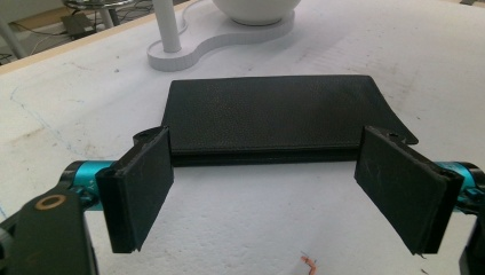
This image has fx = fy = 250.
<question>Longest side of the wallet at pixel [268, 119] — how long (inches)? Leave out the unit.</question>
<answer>7.4</answer>
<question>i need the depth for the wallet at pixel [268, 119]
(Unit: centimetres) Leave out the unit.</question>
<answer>19.6</answer>
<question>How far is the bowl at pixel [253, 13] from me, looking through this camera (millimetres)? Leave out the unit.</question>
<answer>310</answer>
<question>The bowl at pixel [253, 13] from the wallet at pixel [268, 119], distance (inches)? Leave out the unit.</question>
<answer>7.2</answer>
